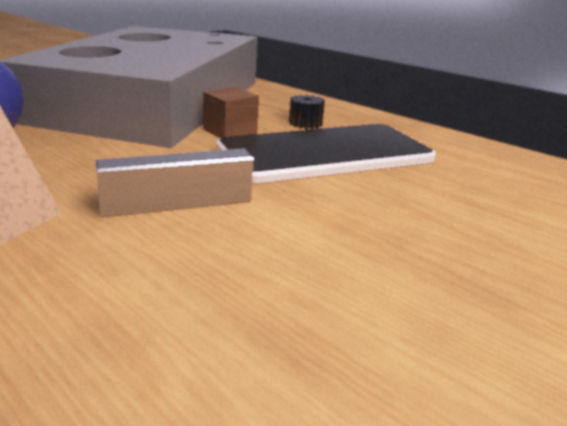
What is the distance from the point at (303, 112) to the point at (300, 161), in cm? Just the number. 9
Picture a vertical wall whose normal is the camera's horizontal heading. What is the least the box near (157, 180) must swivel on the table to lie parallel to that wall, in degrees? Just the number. 21
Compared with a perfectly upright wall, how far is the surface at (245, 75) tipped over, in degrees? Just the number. 0
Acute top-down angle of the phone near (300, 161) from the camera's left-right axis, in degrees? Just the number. 24
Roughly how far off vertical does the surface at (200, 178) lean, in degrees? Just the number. 0
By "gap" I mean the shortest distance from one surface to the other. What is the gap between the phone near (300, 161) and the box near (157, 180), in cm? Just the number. 1
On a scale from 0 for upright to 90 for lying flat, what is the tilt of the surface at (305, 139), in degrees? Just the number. 90
